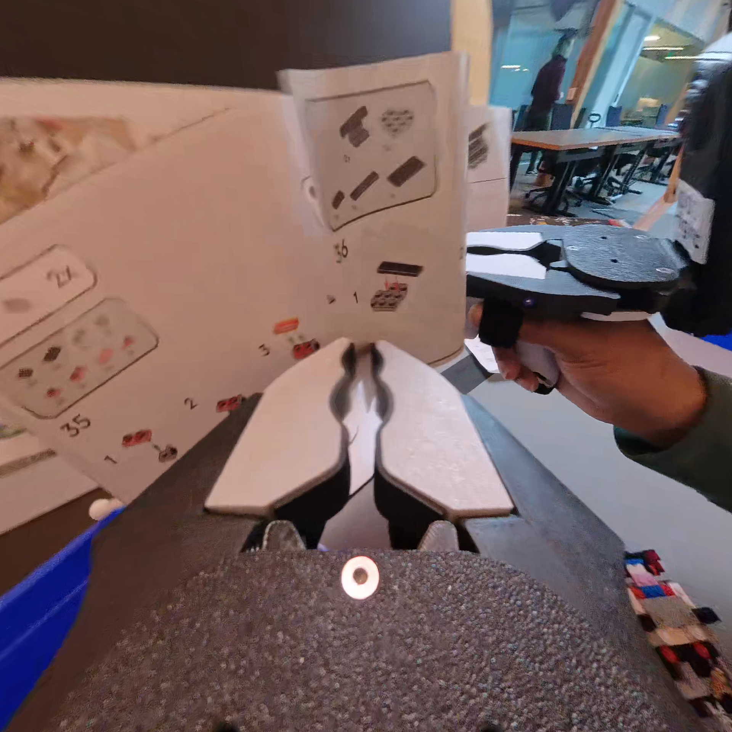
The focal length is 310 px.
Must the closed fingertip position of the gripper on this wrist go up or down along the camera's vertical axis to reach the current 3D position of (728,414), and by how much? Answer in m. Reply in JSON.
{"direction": "down", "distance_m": 0.036}

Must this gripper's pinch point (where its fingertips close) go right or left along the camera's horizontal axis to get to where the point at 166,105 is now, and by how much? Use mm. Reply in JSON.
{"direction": "left", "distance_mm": 71}

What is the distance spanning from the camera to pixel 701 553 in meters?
0.268

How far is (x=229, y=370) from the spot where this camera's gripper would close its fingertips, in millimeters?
68

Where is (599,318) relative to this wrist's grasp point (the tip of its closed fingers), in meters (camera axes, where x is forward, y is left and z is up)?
(0.015, -0.122, 0.015)

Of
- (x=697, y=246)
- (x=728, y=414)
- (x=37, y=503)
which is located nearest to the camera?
(x=697, y=246)

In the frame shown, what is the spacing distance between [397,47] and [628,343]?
215mm

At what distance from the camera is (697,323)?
0.161 metres

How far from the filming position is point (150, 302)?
12.9 cm

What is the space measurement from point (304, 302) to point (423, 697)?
142 mm

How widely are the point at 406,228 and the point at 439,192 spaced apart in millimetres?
20

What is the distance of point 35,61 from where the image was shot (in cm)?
10.1

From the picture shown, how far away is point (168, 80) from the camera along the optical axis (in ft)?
0.399

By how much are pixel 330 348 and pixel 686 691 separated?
1.040 feet

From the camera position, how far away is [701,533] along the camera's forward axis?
28.1 cm

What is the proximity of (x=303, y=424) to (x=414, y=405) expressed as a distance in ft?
0.106

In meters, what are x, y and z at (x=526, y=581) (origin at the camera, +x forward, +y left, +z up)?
(0.049, -0.026, -0.034)

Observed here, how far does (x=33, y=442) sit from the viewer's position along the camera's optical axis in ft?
0.946

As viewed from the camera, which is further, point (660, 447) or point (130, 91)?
point (660, 447)

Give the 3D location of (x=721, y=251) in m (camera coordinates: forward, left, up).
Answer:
(0.136, -0.158, 0.051)

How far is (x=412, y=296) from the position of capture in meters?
0.158

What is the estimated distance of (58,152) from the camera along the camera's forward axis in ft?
0.337

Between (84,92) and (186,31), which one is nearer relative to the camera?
(84,92)

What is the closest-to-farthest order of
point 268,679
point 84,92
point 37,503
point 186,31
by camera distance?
point 268,679 → point 84,92 → point 186,31 → point 37,503

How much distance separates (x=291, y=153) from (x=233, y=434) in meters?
0.123

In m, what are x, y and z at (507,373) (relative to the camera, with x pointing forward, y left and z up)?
(0.223, -0.103, -0.006)

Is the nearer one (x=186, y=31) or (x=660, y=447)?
(x=186, y=31)
